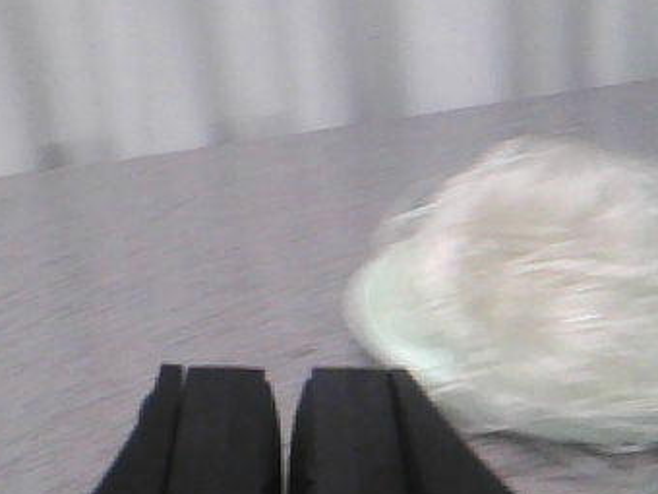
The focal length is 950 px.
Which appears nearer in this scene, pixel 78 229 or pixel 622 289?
pixel 622 289

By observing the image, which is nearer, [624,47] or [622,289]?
[622,289]

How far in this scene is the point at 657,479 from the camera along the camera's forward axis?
32.7cm

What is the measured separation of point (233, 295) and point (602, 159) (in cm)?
20.0

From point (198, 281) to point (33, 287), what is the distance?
0.09 m

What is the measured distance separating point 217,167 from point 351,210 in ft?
0.48

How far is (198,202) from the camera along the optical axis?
0.62 metres

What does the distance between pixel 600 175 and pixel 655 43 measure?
524 mm

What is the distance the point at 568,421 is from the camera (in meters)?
0.32

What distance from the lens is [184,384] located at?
0.353 feet

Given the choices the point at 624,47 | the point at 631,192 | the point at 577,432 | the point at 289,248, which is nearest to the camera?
the point at 577,432

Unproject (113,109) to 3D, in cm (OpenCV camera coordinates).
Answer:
(-16.6, -10.6, 72.0)

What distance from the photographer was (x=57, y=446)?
1.218 ft

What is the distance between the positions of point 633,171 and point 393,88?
44.4 cm

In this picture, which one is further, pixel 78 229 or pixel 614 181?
pixel 78 229

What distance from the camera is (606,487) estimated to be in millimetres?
324

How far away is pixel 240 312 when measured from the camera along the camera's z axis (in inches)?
18.31

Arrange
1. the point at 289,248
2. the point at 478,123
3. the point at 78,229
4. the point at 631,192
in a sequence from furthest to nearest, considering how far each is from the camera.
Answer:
the point at 478,123, the point at 78,229, the point at 289,248, the point at 631,192

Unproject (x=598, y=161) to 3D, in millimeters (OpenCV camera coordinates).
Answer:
(105, -33, 374)

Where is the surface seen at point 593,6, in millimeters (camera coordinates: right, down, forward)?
(219, -200, 796)

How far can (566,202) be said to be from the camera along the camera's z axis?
0.36 metres

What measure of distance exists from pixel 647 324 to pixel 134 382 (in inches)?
8.30

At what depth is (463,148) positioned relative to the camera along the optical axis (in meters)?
0.69
